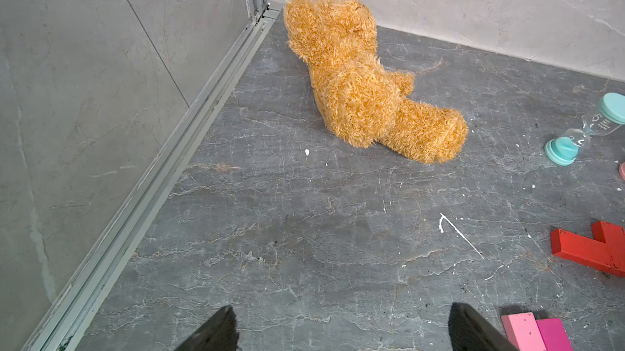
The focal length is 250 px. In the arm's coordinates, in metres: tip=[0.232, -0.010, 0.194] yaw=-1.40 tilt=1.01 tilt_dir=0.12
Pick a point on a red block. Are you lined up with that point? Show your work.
Red block: at (605, 253)
Spot straight below the gripper: (332, 334)
Offset right in the image ≈ 0.335 m
Offset up in the image ≈ 0.080 m
Image right, in the arm's axes = (cos(yaw), sin(yaw)) = (cos(-1.40), sin(-1.40)) = (0.170, -0.985)
Image up, in the arm's axes = (-sin(yaw), cos(yaw)) = (0.985, 0.170)
Move = offset right * image right + offset up * image up = 0.335 * (0.170, -0.985) + 0.080 * (0.985, 0.170) = (0.136, -0.316) m
Goal = tip + move = (0.232, -0.010) + (0.136, -0.316) = (0.368, -0.326) m
Length of the move = sqrt(0.136^2 + (-0.316)^2) = 0.344 m
Lined up (within 0.02 m)? 0.344 >= 0.02, so no
